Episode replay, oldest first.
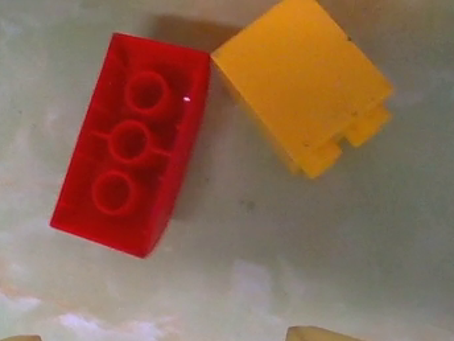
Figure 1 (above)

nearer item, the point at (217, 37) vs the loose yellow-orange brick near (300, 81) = The loose yellow-orange brick near (300, 81).
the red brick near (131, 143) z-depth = 158 mm.
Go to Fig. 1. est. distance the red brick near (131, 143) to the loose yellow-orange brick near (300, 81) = 54 mm.
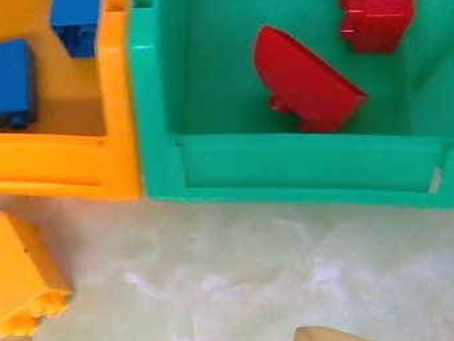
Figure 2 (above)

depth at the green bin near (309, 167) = 192 mm.
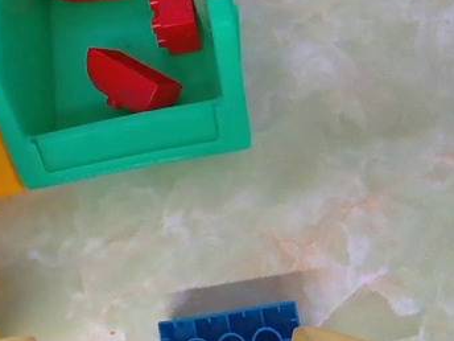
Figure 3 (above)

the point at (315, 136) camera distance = 288 mm.
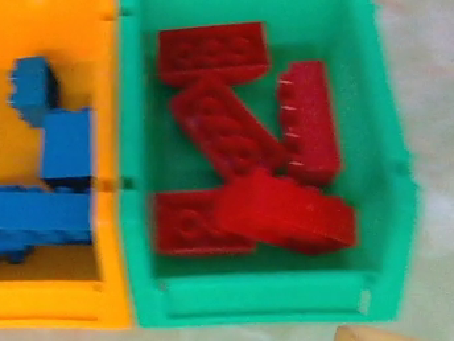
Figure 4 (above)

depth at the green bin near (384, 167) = 224 mm.
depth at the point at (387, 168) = 221 mm.
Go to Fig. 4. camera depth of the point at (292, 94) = 287 mm.
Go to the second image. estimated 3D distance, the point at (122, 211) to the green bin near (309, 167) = 89 mm.
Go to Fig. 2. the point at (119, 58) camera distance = 167 mm.
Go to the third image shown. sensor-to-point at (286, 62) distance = 303 mm.
